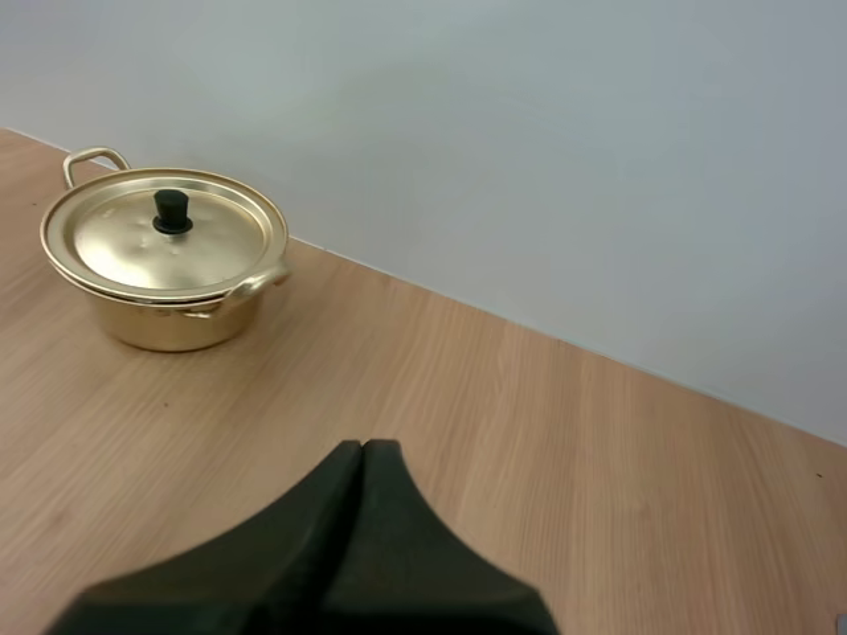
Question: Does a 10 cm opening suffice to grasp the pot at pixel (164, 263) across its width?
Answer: no

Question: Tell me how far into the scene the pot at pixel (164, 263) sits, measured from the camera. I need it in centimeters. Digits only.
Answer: 36.2

